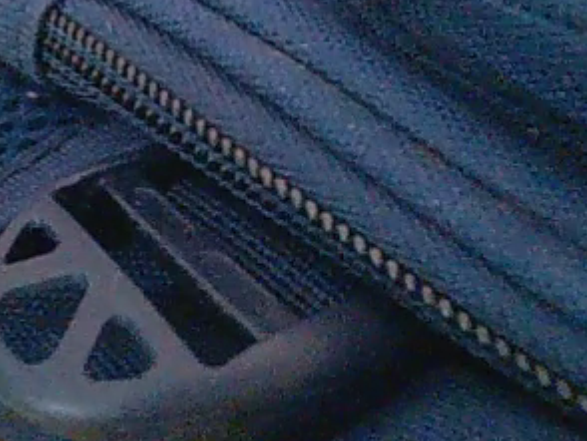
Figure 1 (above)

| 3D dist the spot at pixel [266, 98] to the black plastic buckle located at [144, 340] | 25 mm |
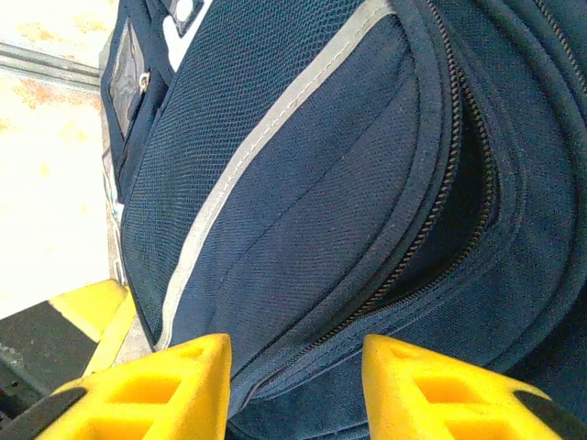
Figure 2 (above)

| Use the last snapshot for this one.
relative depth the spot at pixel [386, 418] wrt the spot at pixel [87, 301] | -136 mm |
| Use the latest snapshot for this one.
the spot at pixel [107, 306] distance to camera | 212 mm |
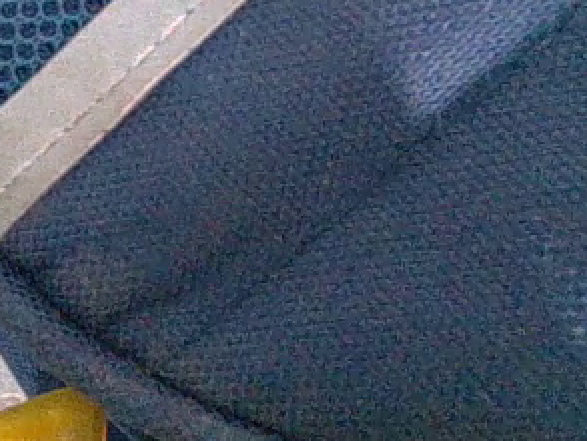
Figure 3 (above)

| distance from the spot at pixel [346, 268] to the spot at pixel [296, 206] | 7 mm |
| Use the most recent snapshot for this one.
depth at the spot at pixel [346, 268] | 71 mm |
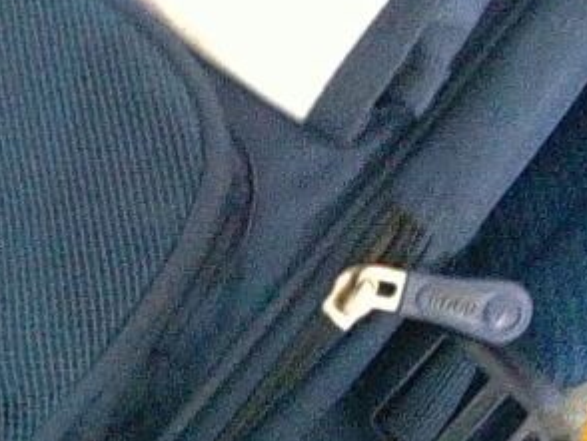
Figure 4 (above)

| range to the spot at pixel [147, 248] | 160 mm |
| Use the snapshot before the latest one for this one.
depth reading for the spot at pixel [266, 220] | 70 mm |
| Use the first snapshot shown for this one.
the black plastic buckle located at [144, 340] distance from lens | 67 mm |
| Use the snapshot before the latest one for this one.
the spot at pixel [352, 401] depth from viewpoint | 70 mm |
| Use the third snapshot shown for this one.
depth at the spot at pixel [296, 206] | 70 mm |
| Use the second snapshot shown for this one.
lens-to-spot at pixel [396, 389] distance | 65 mm |
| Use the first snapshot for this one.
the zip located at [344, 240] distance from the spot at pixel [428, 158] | 10 mm |
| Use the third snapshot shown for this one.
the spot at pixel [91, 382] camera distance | 69 mm |
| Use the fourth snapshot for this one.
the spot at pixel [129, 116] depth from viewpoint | 165 mm |
